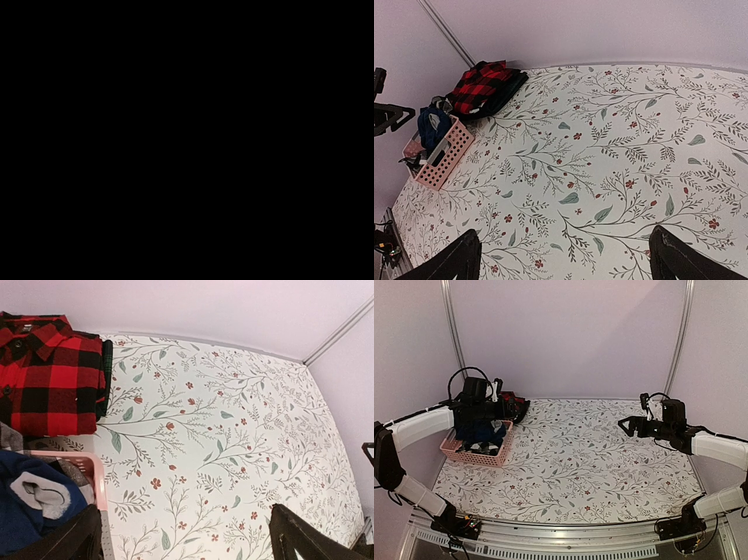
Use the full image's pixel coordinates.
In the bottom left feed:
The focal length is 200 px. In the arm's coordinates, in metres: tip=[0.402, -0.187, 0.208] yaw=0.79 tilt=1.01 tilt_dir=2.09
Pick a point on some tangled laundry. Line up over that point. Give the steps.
Tangled laundry: at (24, 513)
Spot straight below the gripper: (131, 515)
Gap right in the image ≈ -0.125 m
Gap up in the image ≈ -0.019 m
Image right, in the arm's axes = (cos(yaw), sin(yaw)) = (cos(0.79), sin(0.79)) = (0.704, 0.710)
Image up, in the arm's axes = (-sin(yaw), cos(yaw)) = (-0.710, 0.704)
Move = gap right × image right + gap up × image up = -0.125 × (0.704, 0.710) + (-0.019) × (-0.710, 0.704) = (-0.075, -0.102) m
Goal = tip + move = (0.402, -0.187) + (-0.075, -0.102) = (0.327, -0.289) m
Distance to move = √((-0.075)² + (-0.102)²) = 0.127 m
Lined up already (within 0.02 m)? 0.127 ≥ 0.02, so no
